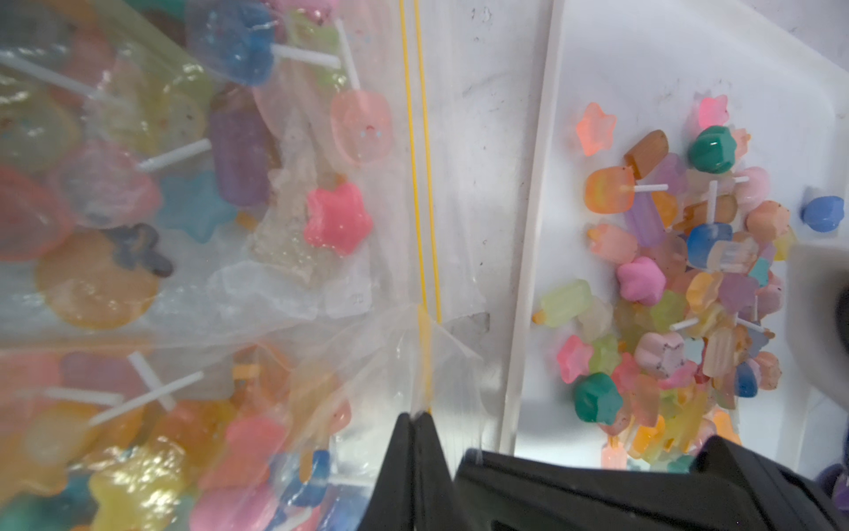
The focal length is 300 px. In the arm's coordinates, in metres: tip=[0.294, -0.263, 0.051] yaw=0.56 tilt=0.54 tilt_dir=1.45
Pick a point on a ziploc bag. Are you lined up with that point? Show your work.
Ziploc bag: at (213, 437)
Spot straight below the gripper: (394, 389)
Offset right in the picture ≈ -0.061 m
Offset up in the picture ≈ -0.001 m
Picture right, in the arm's axes = (cos(yaw), sin(yaw)) = (cos(0.56), sin(0.56)) = (0.847, 0.531)
Picture up, in the arm's axes = (-sin(yaw), cos(yaw)) = (-0.531, 0.847)
Move = offset right × picture right + offset up × picture up = -0.061 × (0.847, 0.531) + (-0.001) × (-0.531, 0.847) = (-0.051, -0.033) m
New position = tip + move = (0.294, -0.263) + (-0.051, -0.033) = (0.243, -0.296) m
Distance to move = √((-0.051)² + (-0.033)²) = 0.061 m
Lined up (within 0.02 m)? 0.061 ≥ 0.02, so no
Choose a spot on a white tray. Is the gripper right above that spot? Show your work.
White tray: at (647, 56)
Spot straight below the gripper: (394, 389)
Offset right in the picture ≈ 0.132 m
Offset up in the picture ≈ 0.144 m
Picture right, in the arm's axes = (cos(yaw), sin(yaw)) = (cos(0.56), sin(0.56)) = (0.847, 0.531)
Picture up, in the arm's axes = (-sin(yaw), cos(yaw)) = (-0.531, 0.847)
Move = offset right × picture right + offset up × picture up = 0.132 × (0.847, 0.531) + 0.144 × (-0.531, 0.847) = (0.035, 0.192) m
New position = tip + move = (0.294, -0.263) + (0.035, 0.192) = (0.329, -0.071) m
Distance to move = √(0.035² + 0.192²) = 0.195 m
Lined up (within 0.02 m)? 0.195 ≥ 0.02, so no
